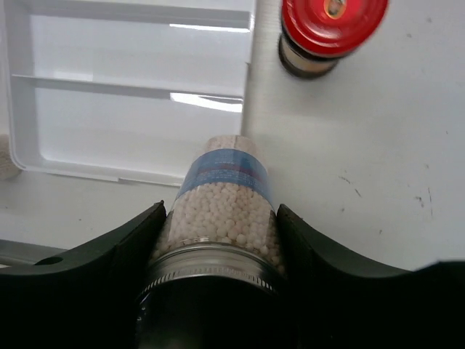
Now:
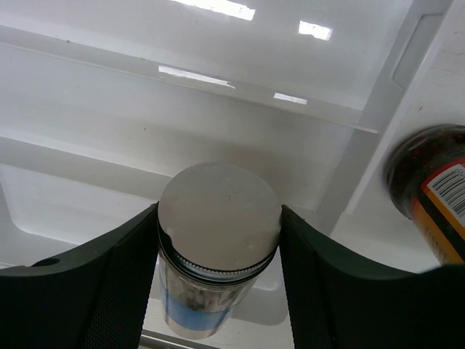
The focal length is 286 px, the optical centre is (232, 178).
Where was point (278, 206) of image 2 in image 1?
moved
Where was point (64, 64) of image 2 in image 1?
[86, 23]
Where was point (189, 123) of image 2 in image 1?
[156, 46]
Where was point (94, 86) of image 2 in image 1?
[102, 33]
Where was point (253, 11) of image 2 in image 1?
out of view
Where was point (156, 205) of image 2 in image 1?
on the gripper
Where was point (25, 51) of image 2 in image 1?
[65, 19]
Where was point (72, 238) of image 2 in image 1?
[80, 159]
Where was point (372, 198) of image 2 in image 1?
[278, 79]
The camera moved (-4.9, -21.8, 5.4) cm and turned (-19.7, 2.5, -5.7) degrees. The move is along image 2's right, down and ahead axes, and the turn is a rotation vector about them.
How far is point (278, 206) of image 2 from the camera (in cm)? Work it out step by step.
Same point in image 1: it moved, so can't triangulate
Depth ≈ 13.6 cm
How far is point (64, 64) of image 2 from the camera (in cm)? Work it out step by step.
Same point in image 1: (86, 23)
Lens distortion: small
With the camera's turn undone = (86, 23) rotated by (19.7, -2.5, 5.7) degrees = (45, -172)
Shift in y = -172 − 64 = -236 px
Pixels from centre = -172 − 178 = -350 px
Depth = (focal length × move down − pixels from centre × move ahead) ÷ shift = (286 × (-21.8) − (-350) × 5.4) ÷ (-236) = (-6234.8 − (-1890)) ÷ (-236) = -4344.8 ÷ (-236) = 18.4 cm
